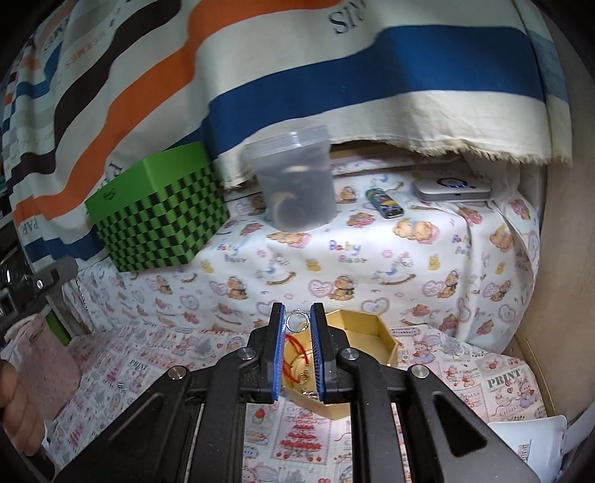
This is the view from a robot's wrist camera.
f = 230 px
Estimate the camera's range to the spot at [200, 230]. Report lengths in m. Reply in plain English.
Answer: The distance from the camera to the spot at [200, 230] is 0.275m.
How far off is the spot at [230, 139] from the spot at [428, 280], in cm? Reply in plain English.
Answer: Between the spot at [428, 280] and the spot at [230, 139], the distance is 27.1cm.
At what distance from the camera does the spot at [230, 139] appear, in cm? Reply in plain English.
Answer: From the viewpoint of this photo, the spot at [230, 139] is 22.9cm away.
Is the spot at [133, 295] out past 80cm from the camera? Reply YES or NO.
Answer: NO
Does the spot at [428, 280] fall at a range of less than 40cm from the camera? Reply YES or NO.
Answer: YES
